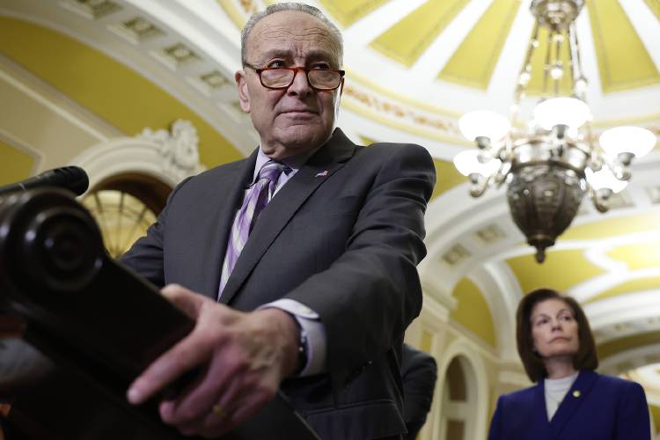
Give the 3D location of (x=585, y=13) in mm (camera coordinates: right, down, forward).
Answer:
(2373, -1916, 7270)

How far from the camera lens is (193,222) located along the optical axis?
1.50m

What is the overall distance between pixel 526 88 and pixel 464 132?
2756mm

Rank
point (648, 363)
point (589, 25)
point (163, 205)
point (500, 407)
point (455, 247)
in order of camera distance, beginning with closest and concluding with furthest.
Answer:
point (500, 407) < point (163, 205) < point (589, 25) < point (455, 247) < point (648, 363)

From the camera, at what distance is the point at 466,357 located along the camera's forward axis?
10750 millimetres

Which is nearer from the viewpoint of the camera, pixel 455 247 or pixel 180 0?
pixel 180 0

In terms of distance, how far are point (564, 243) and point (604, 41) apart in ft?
11.5

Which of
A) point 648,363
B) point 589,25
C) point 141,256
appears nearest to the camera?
point 141,256

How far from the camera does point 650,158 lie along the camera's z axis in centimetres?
780

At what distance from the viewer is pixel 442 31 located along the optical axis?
765 centimetres

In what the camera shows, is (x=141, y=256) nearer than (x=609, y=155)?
Yes

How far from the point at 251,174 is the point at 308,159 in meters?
0.16

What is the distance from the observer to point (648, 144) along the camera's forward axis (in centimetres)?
561

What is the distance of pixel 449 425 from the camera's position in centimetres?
1123

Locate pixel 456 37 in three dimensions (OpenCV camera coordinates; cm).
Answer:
(124, -180, 770)

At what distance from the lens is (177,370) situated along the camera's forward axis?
26.5 inches

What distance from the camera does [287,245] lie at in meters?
1.30

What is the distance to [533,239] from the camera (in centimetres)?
543

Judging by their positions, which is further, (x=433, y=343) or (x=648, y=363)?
(x=648, y=363)

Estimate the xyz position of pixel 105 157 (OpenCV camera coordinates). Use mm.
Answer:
(-1569, -439, 5465)

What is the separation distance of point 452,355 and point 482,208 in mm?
2505

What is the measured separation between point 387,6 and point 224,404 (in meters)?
6.95

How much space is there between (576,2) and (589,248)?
5400 mm
